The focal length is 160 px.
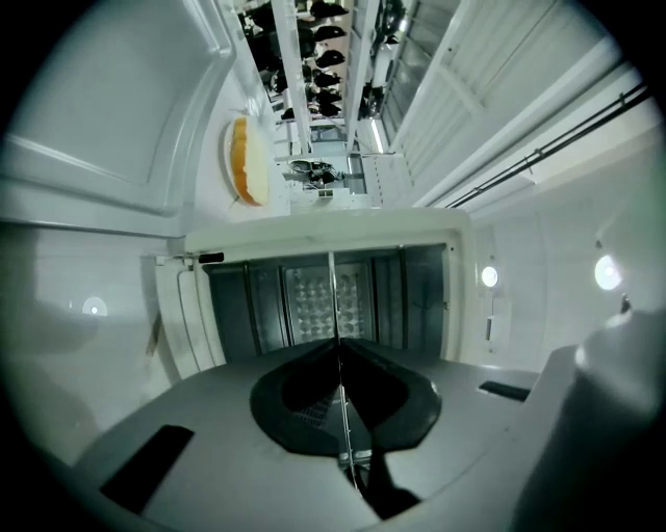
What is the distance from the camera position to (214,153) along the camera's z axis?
0.15 metres

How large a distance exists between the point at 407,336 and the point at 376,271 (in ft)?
0.46

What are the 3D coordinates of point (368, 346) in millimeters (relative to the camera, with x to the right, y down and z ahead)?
(20, 50, 87)

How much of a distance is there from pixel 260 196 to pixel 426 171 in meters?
2.86

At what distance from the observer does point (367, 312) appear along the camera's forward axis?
1.143ft

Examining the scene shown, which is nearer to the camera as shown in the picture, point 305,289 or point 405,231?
point 405,231

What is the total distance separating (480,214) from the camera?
10.441 ft

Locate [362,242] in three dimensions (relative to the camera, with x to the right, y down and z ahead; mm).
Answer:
(19, -15, 110)

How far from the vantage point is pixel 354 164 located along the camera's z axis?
4456 mm

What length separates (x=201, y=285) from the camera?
106 millimetres

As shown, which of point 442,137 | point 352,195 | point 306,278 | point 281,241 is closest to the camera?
point 281,241

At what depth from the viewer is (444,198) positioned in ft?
6.56

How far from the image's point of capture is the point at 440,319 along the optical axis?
0.415 ft

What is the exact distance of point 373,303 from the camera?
32.2 cm

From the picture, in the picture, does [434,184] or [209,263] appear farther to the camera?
[434,184]

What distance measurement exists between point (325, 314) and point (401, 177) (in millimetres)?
3720

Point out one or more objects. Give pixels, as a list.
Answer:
- wire rack (312, 301)

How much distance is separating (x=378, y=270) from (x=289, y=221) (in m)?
0.22
